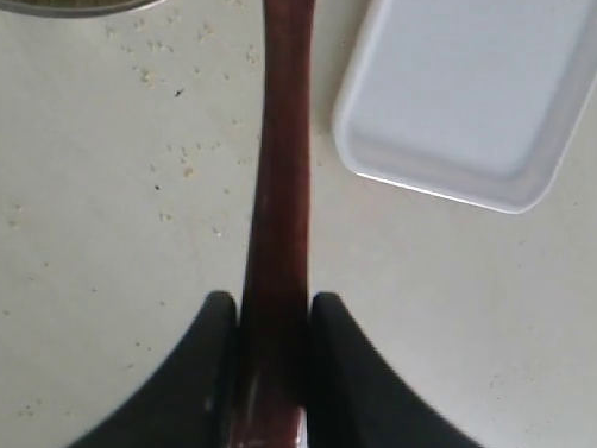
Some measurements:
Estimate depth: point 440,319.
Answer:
405 millimeters
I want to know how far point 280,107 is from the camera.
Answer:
105 millimeters
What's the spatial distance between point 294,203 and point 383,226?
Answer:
241 millimeters
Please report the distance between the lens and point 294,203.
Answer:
106 millimeters
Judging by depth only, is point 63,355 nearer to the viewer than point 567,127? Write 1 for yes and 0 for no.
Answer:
1
